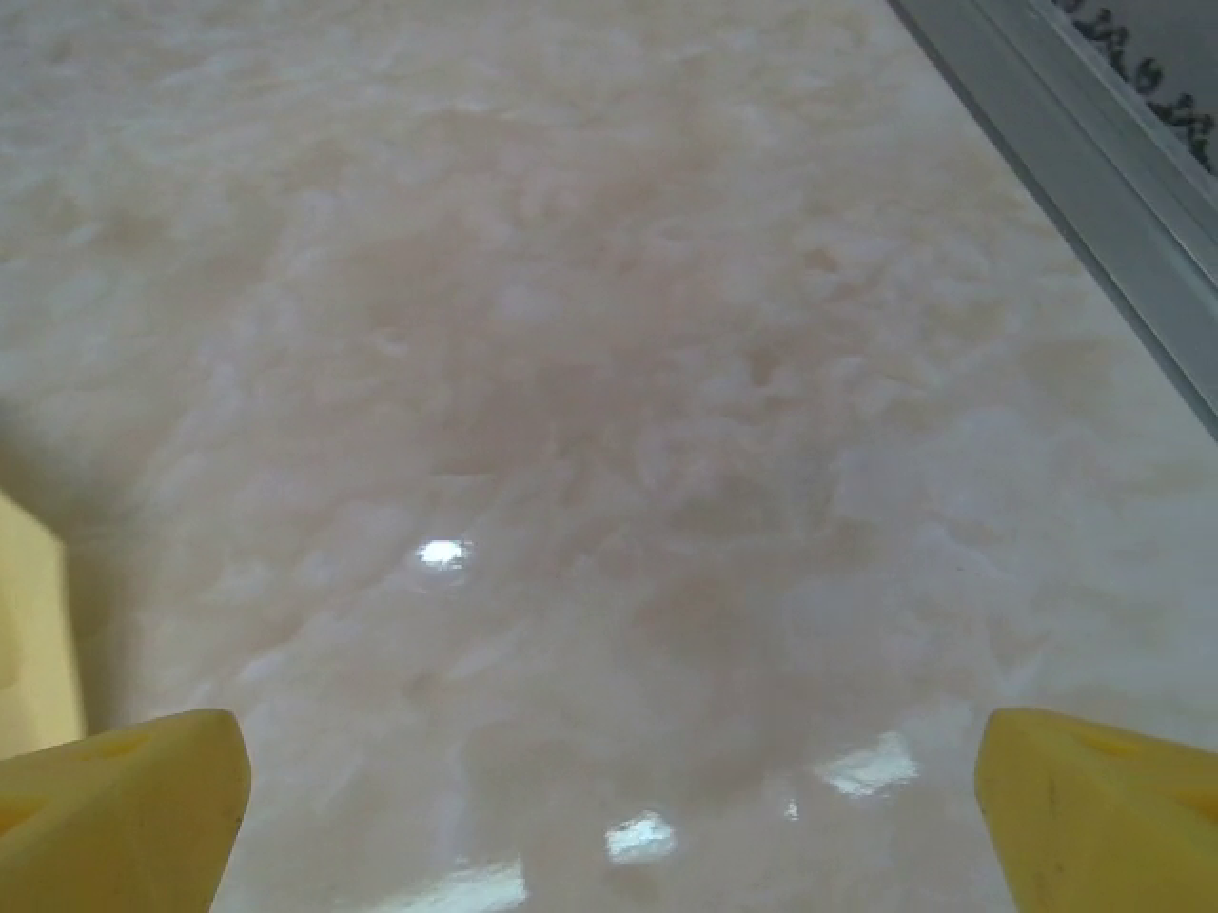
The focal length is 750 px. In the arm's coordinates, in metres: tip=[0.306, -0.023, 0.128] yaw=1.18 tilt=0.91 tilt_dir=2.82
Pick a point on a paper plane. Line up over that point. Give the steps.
Paper plane: at (29, 630)
Where the gripper would land: (654, 790)
Error right in the image ≈ -0.203 m
Error up in the image ≈ 0.049 m
Image right, in the arm's axes = (cos(yaw), sin(yaw)) = (cos(1.18), sin(1.18)) = (0.381, 0.925)
Image up, in the arm's axes = (-sin(yaw), cos(yaw)) = (-0.925, 0.381)
Move = error right × image right + error up × image up = -0.203 × (0.381, 0.925) + 0.049 × (-0.925, 0.381) = (-0.123, -0.169) m
New position = tip + move = (0.306, -0.023) + (-0.123, -0.169) = (0.183, -0.192) m
Length of the move = √((-0.123)² + (-0.169)²) = 0.209 m
Lined up before moving (within 0.02 m)? 0.209 ≥ 0.02, so no
